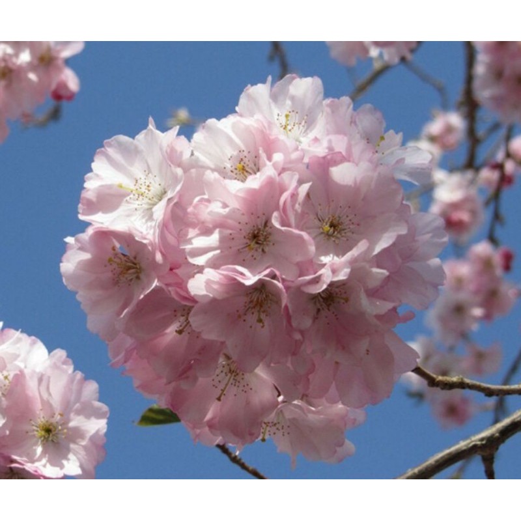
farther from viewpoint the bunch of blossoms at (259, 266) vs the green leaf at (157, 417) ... the green leaf
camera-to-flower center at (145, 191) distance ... 41.3 cm
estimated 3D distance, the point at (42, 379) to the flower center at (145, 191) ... 10.1 cm
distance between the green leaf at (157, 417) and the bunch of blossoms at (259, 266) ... 13.2 cm
